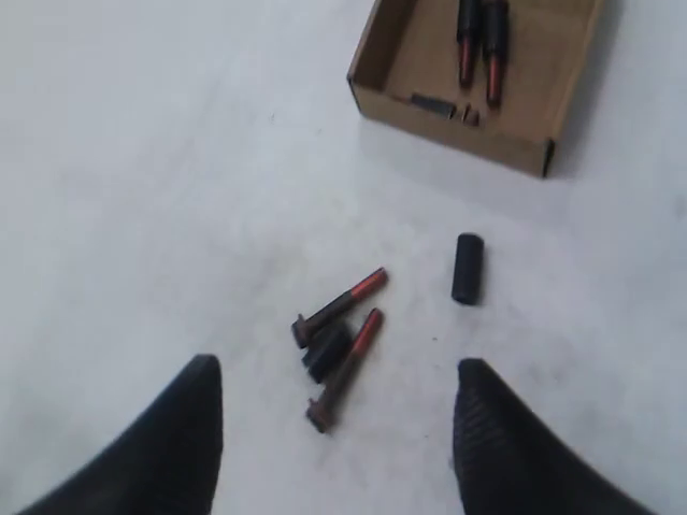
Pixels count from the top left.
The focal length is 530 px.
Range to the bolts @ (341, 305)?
Around 32.5 centimetres.
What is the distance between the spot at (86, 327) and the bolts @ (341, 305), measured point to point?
That's roughly 20.6 centimetres.
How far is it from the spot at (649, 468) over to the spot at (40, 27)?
That's roughly 62.1 centimetres.
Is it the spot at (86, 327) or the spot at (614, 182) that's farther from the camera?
The spot at (86, 327) is further away.
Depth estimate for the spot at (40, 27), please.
Depth: 52.9 centimetres.
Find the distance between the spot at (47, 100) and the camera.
Roughly 49.3 centimetres from the viewpoint.
